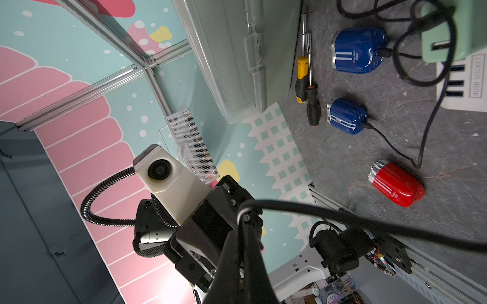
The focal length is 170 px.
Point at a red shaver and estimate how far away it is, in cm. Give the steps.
Position in the image: (389, 178)
Opposite edges: (385, 195), (404, 171)
Apparent size = √((404 − 385)² + (195 − 171)²) = 31 px
Real size ≈ 4.7 cm
Distance from the camera = focal length × real size ÷ apparent size = 170 × 4.7 ÷ 31 = 25.8 cm
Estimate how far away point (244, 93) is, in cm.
44.7
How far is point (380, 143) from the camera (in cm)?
29.7
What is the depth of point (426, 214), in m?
0.27
